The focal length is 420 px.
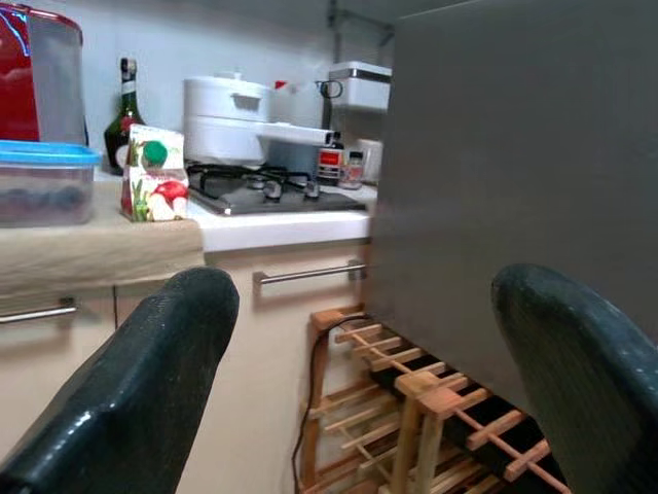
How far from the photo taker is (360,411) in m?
0.831

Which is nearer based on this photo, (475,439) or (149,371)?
(149,371)

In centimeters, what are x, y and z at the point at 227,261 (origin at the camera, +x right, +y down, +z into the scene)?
(-15.0, 1.9, 61.5)

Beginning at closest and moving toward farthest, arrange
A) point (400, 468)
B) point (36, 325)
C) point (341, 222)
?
point (36, 325), point (400, 468), point (341, 222)

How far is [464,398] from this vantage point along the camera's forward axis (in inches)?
20.83

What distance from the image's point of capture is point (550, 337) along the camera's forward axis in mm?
78

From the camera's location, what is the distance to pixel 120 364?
0.061 meters

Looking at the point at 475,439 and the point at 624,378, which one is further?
the point at 475,439

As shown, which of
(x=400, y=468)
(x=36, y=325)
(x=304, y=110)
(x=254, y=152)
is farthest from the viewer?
(x=304, y=110)

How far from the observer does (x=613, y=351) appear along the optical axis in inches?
2.52

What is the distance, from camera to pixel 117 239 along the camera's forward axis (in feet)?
1.644

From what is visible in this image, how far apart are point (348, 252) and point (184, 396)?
677 millimetres

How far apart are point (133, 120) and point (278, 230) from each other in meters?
0.505

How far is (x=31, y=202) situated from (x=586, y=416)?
533 millimetres

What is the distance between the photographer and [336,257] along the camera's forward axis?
74.2 centimetres

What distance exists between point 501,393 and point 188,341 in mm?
522

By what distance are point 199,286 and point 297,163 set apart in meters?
0.900

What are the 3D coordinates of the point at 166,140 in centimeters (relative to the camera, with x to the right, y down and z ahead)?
(-21.0, -13.8, 53.5)

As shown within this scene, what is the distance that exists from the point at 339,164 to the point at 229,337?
2.960 ft

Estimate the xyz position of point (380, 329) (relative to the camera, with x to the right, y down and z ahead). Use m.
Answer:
(0.080, 0.130, 0.677)

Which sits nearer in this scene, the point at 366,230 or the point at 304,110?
the point at 366,230

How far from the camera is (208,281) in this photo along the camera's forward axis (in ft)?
0.291

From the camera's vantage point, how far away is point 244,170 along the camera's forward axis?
87.0 centimetres
